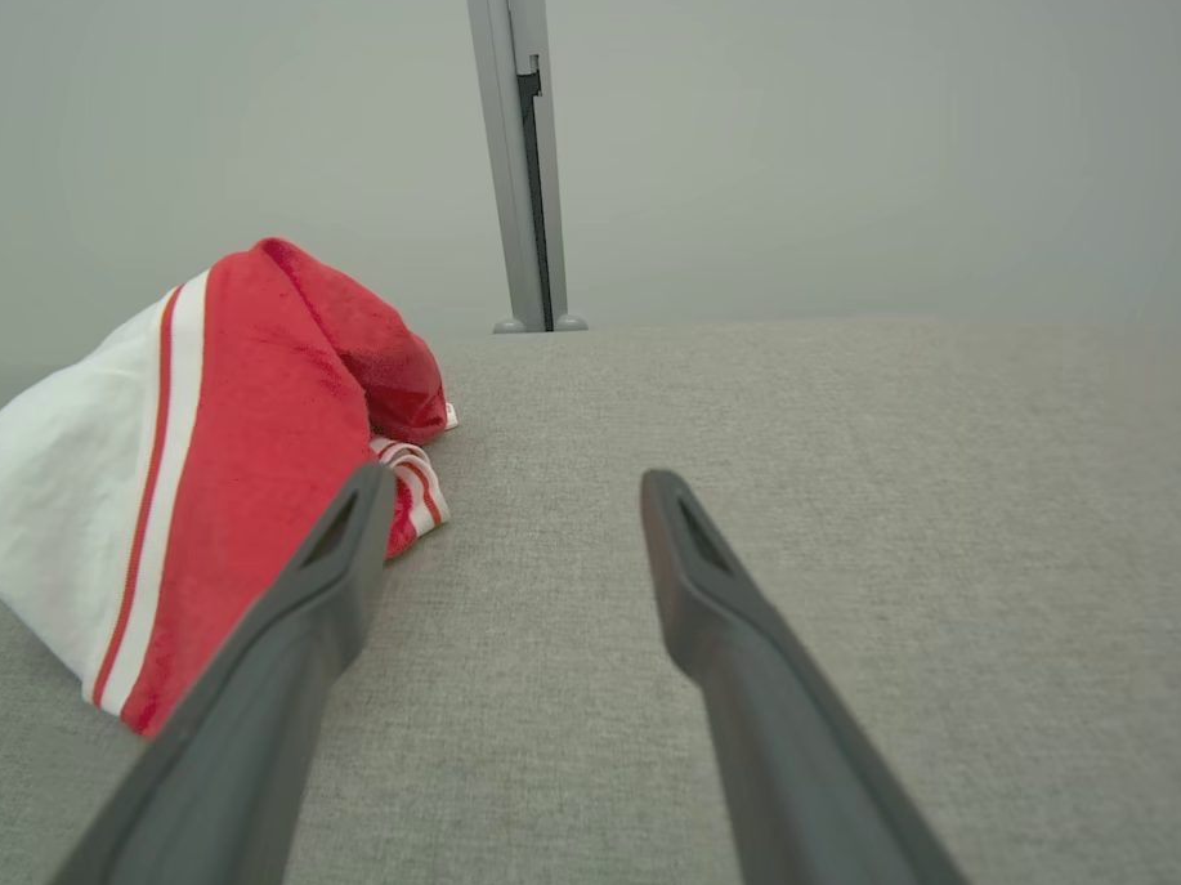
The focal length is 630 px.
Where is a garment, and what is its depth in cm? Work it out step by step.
Position in the image: (129, 500)
Endpoints: (18, 615), (407, 328)
Size in the image = sqrt((407 - 18)^2 + (615 - 328)^2) = 483 px
Real size ≈ 15.7 cm
Distance = focal length * real size / size in the image = 630 * 15.7 / 483 = 20.5 cm
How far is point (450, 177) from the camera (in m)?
0.643
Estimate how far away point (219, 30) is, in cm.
59.0
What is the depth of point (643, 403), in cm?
32.5
